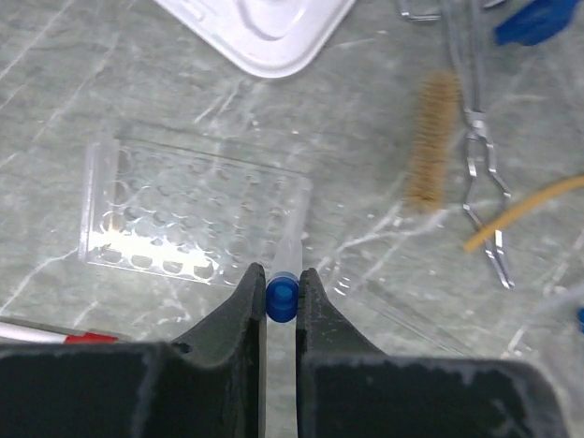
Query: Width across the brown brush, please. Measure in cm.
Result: 2
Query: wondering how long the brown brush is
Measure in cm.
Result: 9
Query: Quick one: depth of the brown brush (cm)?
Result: 25
